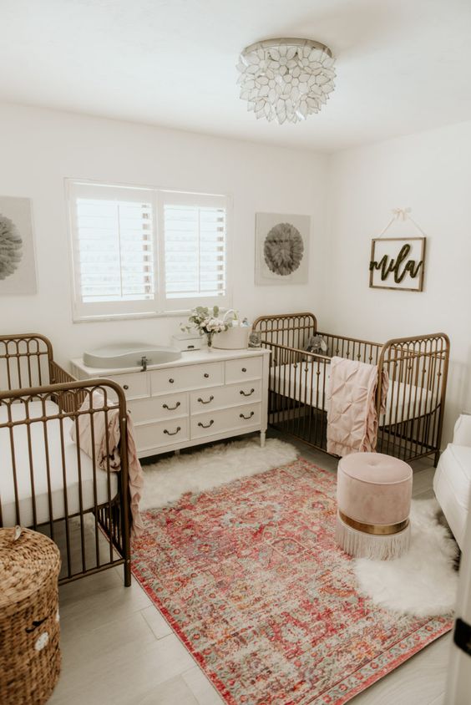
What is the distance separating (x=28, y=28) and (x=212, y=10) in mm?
787

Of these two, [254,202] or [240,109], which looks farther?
[254,202]

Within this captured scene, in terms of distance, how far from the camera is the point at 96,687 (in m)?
1.66

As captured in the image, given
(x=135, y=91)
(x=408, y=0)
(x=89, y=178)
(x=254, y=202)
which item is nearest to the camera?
(x=408, y=0)

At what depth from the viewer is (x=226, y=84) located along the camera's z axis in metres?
2.61

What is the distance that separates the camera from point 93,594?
214 cm

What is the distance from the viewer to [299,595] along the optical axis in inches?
84.0

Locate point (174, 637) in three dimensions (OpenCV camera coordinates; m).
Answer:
(-0.24, 1.13, 1.90)

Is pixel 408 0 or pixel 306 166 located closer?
pixel 408 0

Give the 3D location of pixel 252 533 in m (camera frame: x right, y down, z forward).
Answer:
(0.09, 0.98, 2.61)

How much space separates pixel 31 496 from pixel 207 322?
6.46 ft

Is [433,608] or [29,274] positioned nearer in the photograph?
[433,608]

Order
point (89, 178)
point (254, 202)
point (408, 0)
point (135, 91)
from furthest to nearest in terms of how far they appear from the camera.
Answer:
point (254, 202) → point (89, 178) → point (135, 91) → point (408, 0)

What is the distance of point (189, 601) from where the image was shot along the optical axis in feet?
6.89

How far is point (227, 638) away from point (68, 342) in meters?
2.21

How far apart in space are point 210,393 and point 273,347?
2.64 ft

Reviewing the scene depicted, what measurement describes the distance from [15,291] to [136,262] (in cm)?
87

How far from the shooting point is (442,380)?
349 centimetres

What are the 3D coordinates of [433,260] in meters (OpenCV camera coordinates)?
(1.48, -0.69, 3.58)

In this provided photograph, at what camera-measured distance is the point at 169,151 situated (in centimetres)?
357

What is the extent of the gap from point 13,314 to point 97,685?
225 cm

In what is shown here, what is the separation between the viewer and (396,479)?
235cm

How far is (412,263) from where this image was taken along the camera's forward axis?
3709 mm
